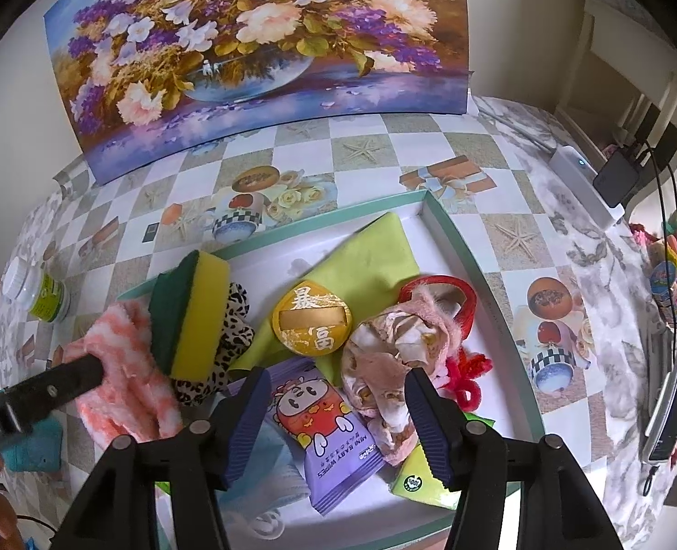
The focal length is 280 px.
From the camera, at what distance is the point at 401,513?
0.13m

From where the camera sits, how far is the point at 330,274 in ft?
0.68

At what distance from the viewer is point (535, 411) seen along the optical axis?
0.439 feet

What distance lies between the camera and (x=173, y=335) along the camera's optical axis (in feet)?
0.42

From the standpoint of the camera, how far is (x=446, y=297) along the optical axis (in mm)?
193

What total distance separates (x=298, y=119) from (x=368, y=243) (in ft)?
0.72

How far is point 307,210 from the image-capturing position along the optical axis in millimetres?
250

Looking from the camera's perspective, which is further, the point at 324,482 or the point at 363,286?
the point at 363,286

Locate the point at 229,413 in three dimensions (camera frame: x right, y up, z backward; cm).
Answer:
(-3.5, -4.3, -7.7)

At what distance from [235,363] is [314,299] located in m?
0.07

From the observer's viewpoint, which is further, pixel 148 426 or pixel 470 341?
pixel 470 341

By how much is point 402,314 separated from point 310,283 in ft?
0.23

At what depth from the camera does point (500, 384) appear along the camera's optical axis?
6.50 inches

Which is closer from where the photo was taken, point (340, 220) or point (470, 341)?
point (470, 341)

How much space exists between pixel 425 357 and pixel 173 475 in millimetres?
121

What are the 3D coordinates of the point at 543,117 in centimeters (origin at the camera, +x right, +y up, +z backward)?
(33.7, 26.9, -32.0)

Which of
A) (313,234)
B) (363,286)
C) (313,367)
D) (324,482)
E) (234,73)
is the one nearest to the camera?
(324,482)

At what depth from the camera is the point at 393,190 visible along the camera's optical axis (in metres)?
0.25

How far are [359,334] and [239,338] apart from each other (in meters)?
0.07

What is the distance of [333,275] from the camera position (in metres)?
0.21

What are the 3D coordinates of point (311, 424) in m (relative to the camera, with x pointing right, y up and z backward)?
(-0.014, -0.079, -0.134)

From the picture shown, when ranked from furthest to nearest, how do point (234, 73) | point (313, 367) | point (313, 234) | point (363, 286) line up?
point (234, 73) → point (313, 234) → point (363, 286) → point (313, 367)

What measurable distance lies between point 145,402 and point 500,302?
265mm
